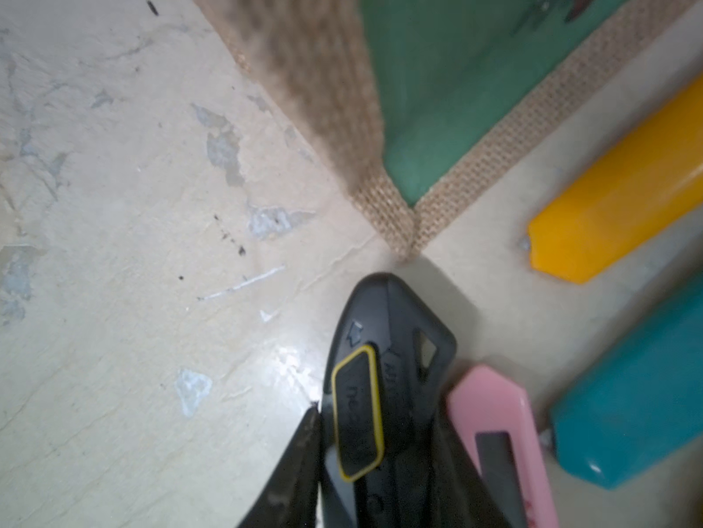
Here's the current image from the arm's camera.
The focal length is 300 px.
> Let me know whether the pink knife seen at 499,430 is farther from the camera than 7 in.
no
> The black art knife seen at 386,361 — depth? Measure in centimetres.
8.6 cm
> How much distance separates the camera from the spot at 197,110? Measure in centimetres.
13.5 cm
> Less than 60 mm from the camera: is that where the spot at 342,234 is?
no
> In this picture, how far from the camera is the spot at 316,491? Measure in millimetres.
87 mm
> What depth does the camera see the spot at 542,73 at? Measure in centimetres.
8.8 cm
